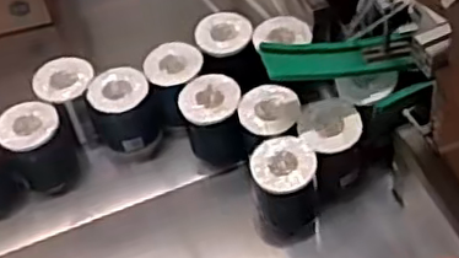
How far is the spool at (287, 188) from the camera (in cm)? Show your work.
Endpoints: (278, 136), (295, 240)
Actual size ≈ 15.8 cm
Apparent size = √((295 - 278)² + (240 - 136)²) = 105 px
Focal length ≈ 770 px
Depth = focal length × actual size / apparent size = 770 × 15.8 / 105 = 115.9 cm
